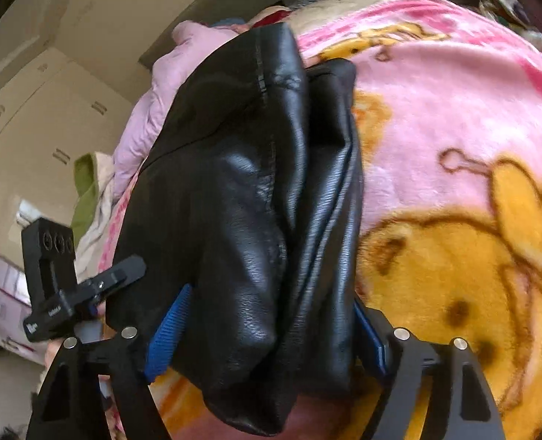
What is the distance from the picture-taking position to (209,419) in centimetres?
11.2

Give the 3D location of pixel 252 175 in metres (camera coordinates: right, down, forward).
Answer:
(-0.009, -0.021, 0.103)

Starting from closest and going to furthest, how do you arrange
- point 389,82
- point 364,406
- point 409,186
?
point 364,406 < point 409,186 < point 389,82

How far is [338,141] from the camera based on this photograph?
0.326 ft

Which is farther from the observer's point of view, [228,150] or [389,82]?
[389,82]

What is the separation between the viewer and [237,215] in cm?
9.2

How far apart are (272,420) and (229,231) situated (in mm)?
83

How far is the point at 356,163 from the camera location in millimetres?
98

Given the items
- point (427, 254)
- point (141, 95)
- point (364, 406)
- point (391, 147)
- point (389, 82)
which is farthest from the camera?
point (141, 95)

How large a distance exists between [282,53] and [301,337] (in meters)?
0.148

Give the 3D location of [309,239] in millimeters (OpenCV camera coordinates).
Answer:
(14, 7, 85)

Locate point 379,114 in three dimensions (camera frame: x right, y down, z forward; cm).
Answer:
(9.3, -9.1, 16.5)

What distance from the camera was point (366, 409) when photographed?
7.2 cm

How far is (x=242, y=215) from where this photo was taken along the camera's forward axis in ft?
0.301

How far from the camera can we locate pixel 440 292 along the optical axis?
3.18 inches

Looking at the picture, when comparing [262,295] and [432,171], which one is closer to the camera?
[262,295]

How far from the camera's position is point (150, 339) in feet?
0.216

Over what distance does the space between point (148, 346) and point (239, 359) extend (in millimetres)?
34

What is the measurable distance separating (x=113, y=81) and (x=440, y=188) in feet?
10.687

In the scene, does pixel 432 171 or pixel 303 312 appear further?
pixel 432 171

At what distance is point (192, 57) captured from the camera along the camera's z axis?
75.5cm

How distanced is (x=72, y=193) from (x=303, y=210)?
2525 millimetres

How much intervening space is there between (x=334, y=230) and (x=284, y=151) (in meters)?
0.042
